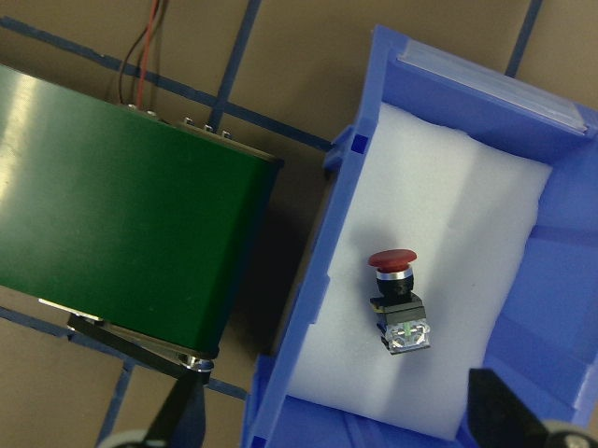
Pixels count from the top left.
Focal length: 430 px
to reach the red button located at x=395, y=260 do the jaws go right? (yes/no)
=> Yes.
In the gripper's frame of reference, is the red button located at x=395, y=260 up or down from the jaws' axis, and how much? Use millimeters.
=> Up by 10 mm.
